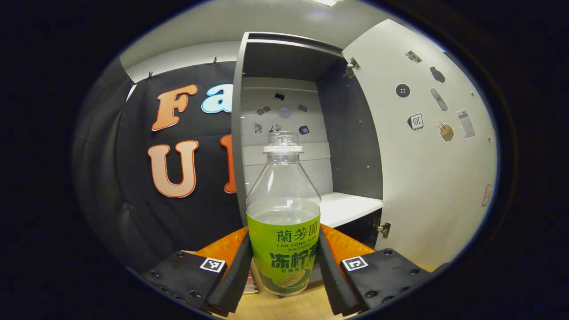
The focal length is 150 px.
Operator: Tell me the distance between the bottle at [283, 222] and the cabinet at [284, 58]. A rough figure will do.
Robot: Roughly 55 centimeters in a straight line.
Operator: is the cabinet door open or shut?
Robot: wide open
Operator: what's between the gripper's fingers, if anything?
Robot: a clear bottle with a green label
Operator: how about the bottle at [283, 222], is it farther than 12 centimeters from the camera
Robot: no
Operator: What distance separates the point at [346, 119] from the camera? A rough figure will do.
Robot: Depth: 43 centimeters.
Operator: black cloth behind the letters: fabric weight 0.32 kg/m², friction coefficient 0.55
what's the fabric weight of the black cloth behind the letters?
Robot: the black cloth's fabric weight is 0.32 kg/m².
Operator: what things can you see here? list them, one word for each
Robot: bottle, cabinet, door, letters, curtain, gripper
